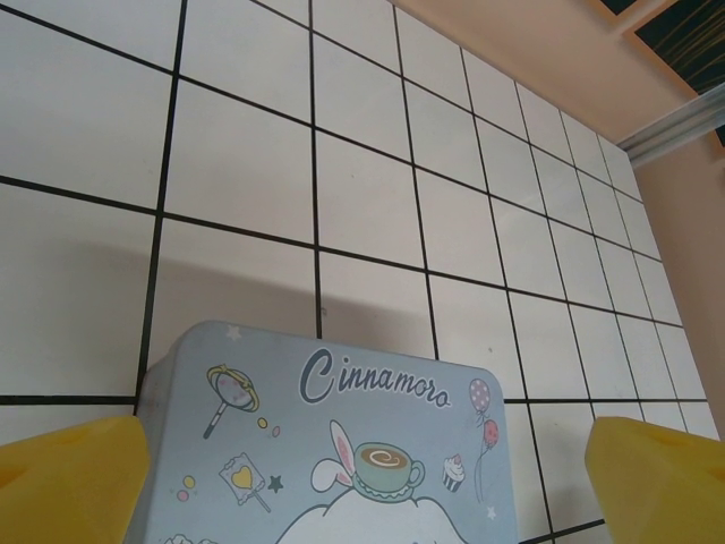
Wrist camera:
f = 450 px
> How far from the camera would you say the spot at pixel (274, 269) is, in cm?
27.7 centimeters
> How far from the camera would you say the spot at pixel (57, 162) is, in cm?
22.4 centimeters
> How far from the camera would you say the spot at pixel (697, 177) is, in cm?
69.2 centimeters
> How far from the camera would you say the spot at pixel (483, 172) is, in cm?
45.4 centimeters
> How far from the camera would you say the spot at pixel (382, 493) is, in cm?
18.3 centimeters
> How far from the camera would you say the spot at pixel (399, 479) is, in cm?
19.0 centimeters
